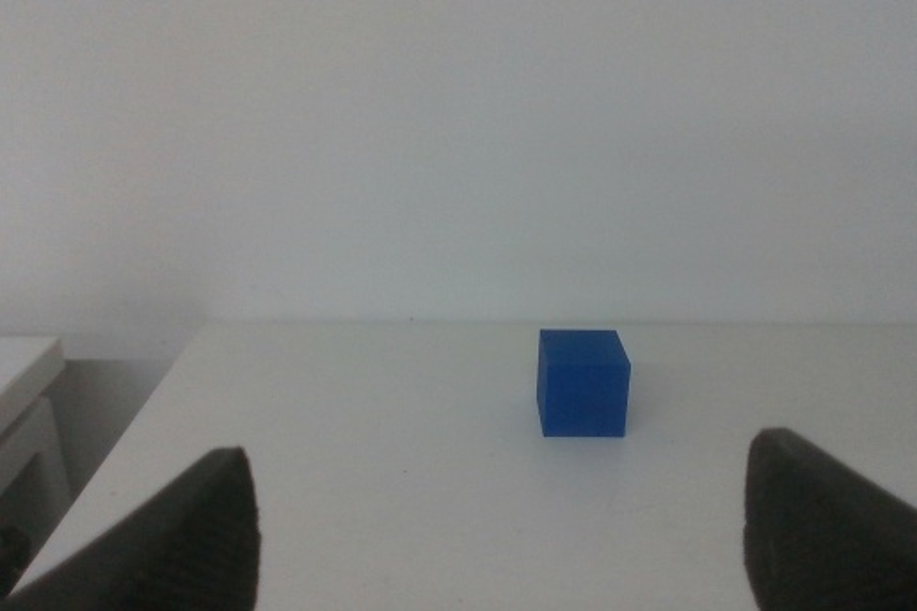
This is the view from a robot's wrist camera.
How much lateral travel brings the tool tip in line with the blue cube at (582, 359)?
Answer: Approximately 0.057 meters right.
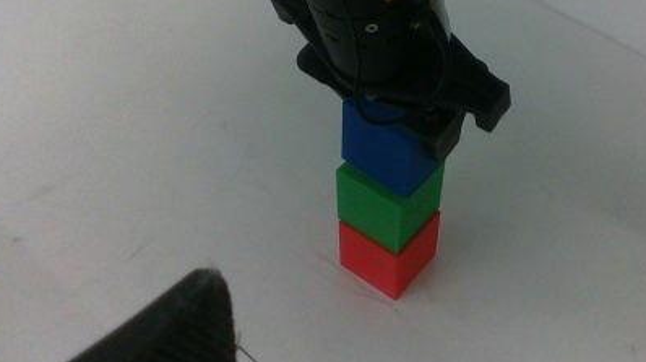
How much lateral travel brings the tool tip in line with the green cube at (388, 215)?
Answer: Approximately 0.024 meters left.
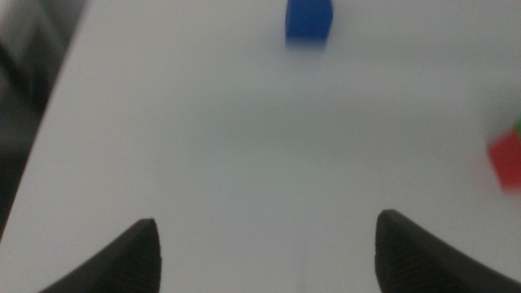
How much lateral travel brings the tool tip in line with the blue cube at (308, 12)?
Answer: Approximately 0.052 meters right.
